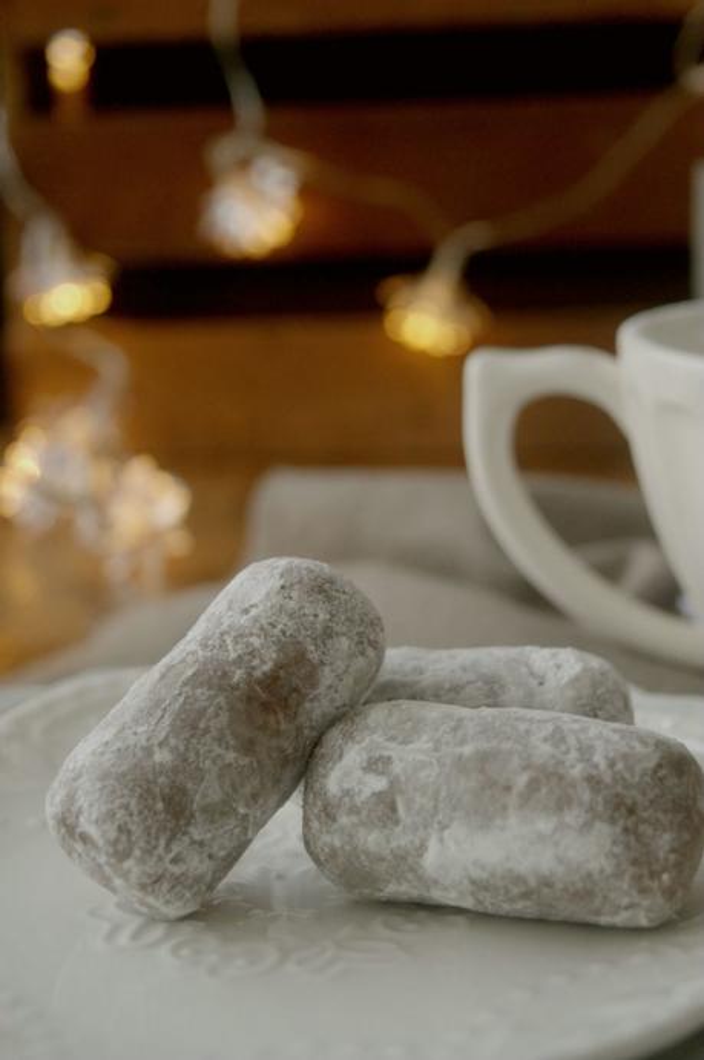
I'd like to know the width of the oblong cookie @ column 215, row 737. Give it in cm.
2.9 centimeters

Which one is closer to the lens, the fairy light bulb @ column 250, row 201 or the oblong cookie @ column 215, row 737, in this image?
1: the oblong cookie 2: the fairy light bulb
1

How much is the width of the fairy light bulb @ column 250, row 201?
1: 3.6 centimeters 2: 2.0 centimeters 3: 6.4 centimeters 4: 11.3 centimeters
1

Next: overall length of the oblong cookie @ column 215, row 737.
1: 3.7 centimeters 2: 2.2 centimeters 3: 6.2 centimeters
3

